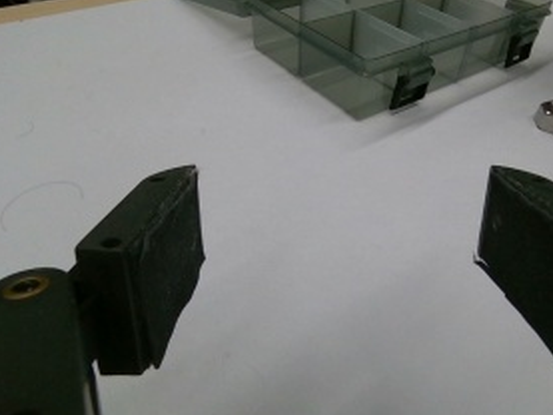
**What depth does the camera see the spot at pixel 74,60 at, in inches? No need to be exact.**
approximately 13 in

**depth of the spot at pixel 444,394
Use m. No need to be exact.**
approximately 0.15 m

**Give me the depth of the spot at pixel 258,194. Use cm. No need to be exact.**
approximately 22 cm

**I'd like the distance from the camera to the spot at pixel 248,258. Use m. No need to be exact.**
approximately 0.19 m

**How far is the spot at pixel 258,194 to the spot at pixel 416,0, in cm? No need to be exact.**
approximately 20 cm

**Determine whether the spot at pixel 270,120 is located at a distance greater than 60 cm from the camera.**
no

